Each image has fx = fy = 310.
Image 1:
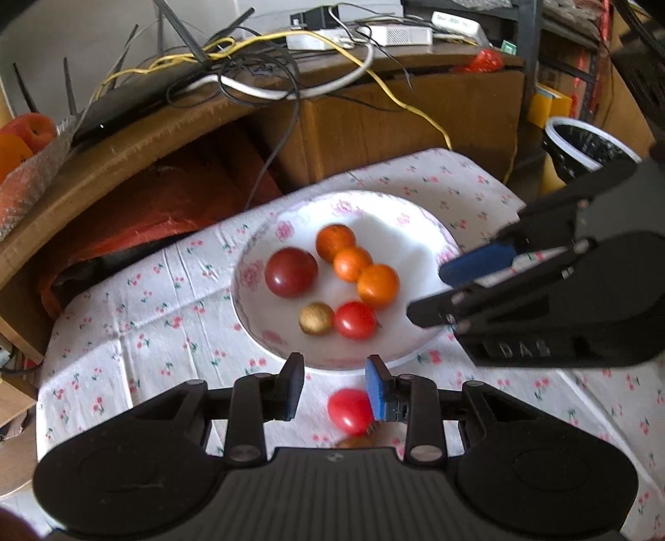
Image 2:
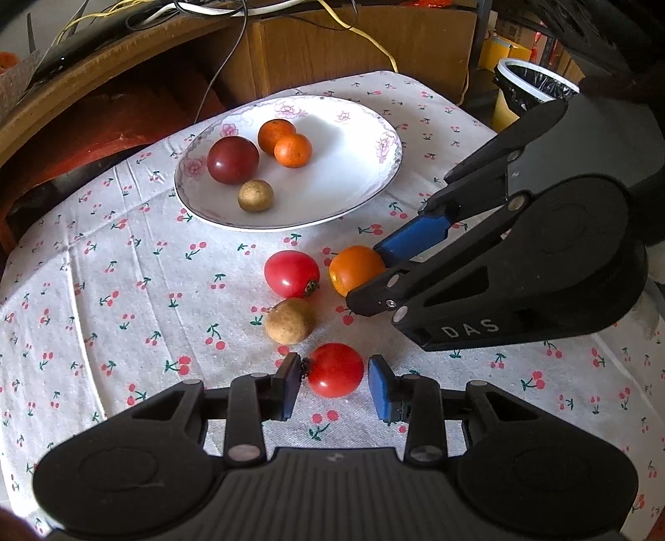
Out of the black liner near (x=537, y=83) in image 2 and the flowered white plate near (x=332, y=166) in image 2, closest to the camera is the flowered white plate.
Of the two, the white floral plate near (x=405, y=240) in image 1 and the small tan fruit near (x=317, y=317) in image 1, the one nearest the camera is the small tan fruit.
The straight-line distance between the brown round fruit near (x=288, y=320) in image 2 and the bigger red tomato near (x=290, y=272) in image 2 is 29 mm.
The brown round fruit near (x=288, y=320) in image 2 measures 29 mm across.
